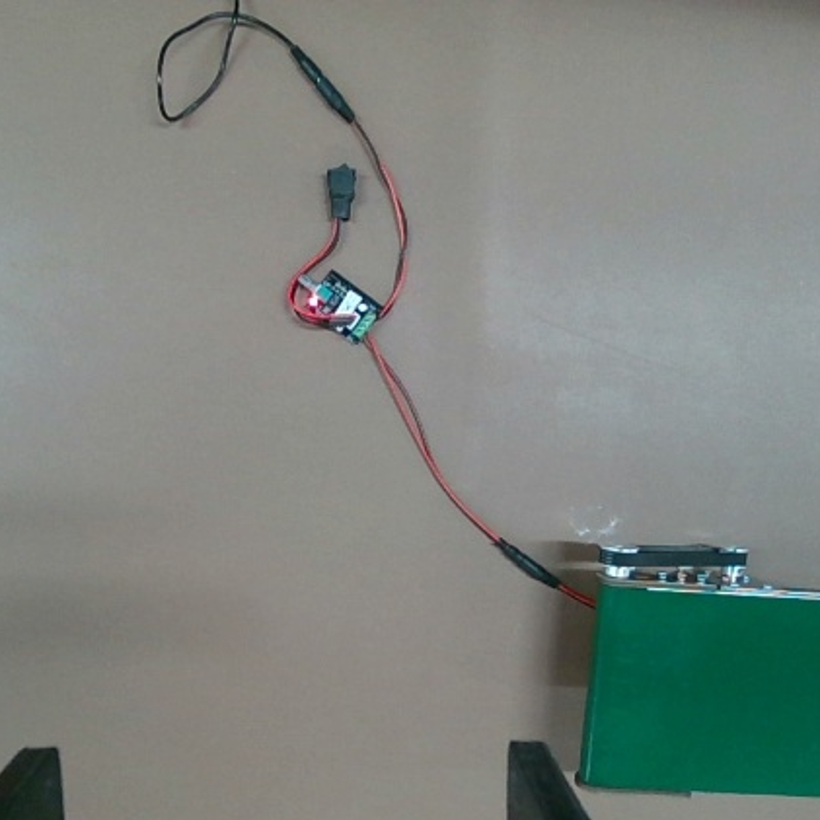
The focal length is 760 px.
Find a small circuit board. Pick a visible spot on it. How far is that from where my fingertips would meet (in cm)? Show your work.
Where the fingertips would meet: at (289, 761), depth ≈ 16.4 cm
Small circuit board: at (334, 297), depth ≈ 56.8 cm
Forward = object depth − fingertip depth = 56.8 − 16.4 = 40.4 cm
Right of the fingertips ≈ 0.8 cm
Down from the fingertips ≈ -19.7 cm
Distance = √(forward² + right² + down²) = √(40.4² + 0.8² + (-19.7)²) = 45.0 cm
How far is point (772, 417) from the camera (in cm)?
59.1
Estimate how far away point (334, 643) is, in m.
0.602
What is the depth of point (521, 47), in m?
0.560
